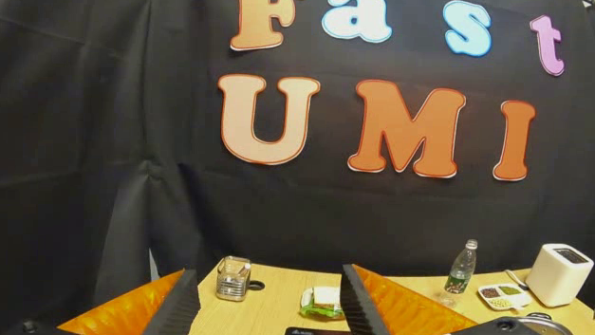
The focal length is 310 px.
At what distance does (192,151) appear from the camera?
0.994 meters

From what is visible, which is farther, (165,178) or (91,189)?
(165,178)

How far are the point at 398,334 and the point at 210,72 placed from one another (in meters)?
1.007

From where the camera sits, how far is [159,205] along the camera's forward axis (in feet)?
3.326

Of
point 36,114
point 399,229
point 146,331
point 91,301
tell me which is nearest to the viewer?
point 146,331

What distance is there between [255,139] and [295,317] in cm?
60.9

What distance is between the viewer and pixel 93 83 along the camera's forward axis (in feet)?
2.171

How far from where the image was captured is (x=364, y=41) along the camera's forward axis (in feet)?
2.818

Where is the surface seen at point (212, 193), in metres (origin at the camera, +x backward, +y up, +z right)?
(-1.001, -0.103, -0.289)

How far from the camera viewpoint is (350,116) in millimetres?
897

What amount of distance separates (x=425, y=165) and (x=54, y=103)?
104.4 centimetres

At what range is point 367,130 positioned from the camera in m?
0.896

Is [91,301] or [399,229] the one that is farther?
[399,229]

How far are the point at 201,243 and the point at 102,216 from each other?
432 mm

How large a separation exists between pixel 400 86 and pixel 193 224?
0.901m

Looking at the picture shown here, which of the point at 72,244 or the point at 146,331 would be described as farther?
the point at 72,244

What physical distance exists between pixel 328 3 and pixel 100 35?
725 mm

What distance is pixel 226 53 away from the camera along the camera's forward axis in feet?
3.031

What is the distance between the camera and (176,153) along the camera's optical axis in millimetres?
997

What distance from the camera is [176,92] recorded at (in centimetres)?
96.1

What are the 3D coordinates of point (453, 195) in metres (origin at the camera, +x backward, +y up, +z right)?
(-0.892, -0.113, 0.505)

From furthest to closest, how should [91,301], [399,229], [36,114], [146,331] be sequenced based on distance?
[399,229] > [91,301] > [36,114] > [146,331]

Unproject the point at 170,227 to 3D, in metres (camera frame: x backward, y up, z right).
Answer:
(-1.034, -0.260, -0.463)
